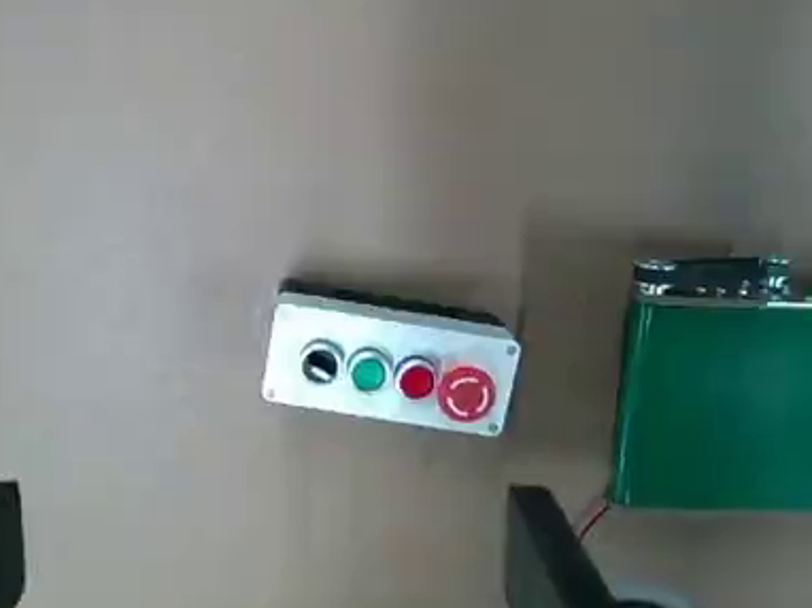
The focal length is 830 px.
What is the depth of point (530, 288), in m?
0.625
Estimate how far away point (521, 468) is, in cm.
65.2
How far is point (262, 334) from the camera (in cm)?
63.0
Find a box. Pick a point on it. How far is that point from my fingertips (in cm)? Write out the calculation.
Where the fingertips would meet: at (270, 498), depth ≈ 15.6 cm
Box: at (394, 362), depth ≈ 56.2 cm
Ahead = object depth - fingertip depth = 56.2 - 15.6 = 40.6 cm
Right of the fingertips ≈ 6.3 cm
Down from the fingertips ≈ 3.9 cm
Total distance = sqrt(ahead^2 + right^2 + down^2) = sqrt(40.6^2 + 6.3^2 + 3.9^2) = 41.3 cm
